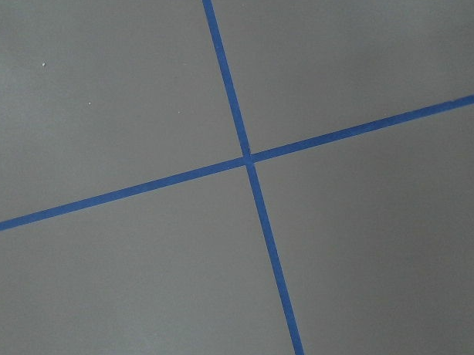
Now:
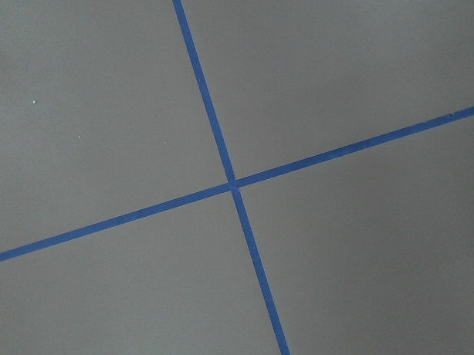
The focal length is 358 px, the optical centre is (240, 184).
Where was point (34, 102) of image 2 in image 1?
[43, 65]
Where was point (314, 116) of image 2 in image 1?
[336, 90]
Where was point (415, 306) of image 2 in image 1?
[432, 292]
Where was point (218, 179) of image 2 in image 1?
[232, 153]
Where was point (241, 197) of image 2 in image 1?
[256, 173]
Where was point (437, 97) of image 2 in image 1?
[466, 75]
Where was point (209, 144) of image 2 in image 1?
[225, 116]
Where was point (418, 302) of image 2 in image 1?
[434, 288]
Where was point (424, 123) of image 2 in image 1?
[452, 102]
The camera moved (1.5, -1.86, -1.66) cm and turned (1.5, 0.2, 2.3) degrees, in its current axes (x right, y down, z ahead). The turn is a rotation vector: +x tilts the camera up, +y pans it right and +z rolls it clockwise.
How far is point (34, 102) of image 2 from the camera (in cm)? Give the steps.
Same point in image 1: (43, 65)
Lens distortion: small
Corrected for the turn = (43, 65) rotated by (-1.5, -0.2, -2.3) degrees = (39, 83)
Parallax in y = 83 − 102 = -19 px
Pixels from centre = 83 − 184 = -101 px
Depth = (focal length × move down − pixels from centre × move ahead) ÷ parallax = (358 × (-1.86) − (-101) × (-1.66)) ÷ (-19) = (-665.88 − 167.66) ÷ (-19) = -833.54 ÷ (-19) = 43.9 cm
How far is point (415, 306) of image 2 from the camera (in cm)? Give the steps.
Same point in image 1: (432, 292)
Lens distortion: small
Corrected for the turn = (432, 292) rotated by (-1.5, -0.2, -2.3) degrees = (436, 294)
Parallax in x = 436 − 415 = 21 px
Pixels from centre = 436 − 240 = 196 px
Depth = (focal length × move right − pixels from centre × move ahead) ÷ parallax = (358 × 1.5 − 196 × (-1.66)) ÷ 21 = (537 − (-325.36)) ÷ 21 = 862.36 ÷ 21 = 41.1 cm
